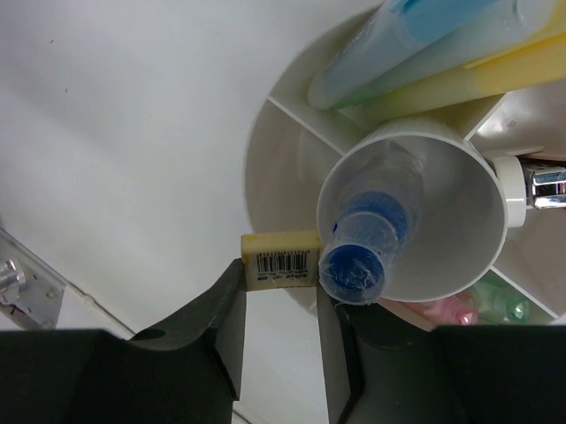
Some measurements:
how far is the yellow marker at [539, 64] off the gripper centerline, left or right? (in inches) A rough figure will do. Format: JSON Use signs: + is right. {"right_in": 3}
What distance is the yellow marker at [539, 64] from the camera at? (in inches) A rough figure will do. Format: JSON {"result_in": 4}
